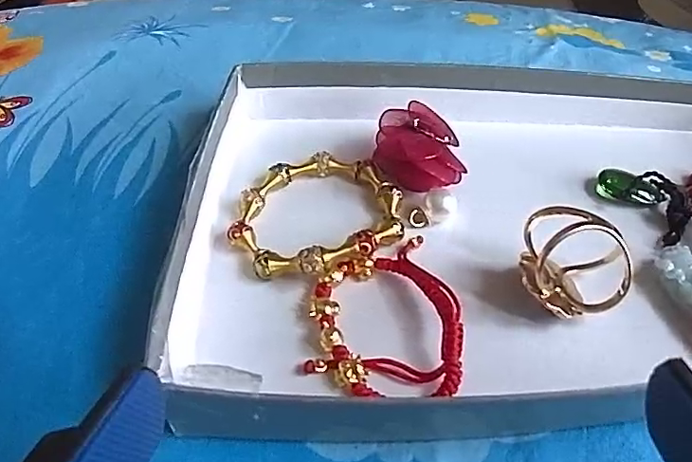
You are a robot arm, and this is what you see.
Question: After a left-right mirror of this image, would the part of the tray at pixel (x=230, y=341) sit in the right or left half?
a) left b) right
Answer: b

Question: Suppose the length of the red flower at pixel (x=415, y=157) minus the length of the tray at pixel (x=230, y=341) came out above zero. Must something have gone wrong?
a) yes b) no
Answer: a

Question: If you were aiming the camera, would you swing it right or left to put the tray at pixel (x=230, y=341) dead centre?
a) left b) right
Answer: a

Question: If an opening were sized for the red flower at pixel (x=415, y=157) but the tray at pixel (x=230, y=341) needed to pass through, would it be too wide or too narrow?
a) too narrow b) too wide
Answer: a

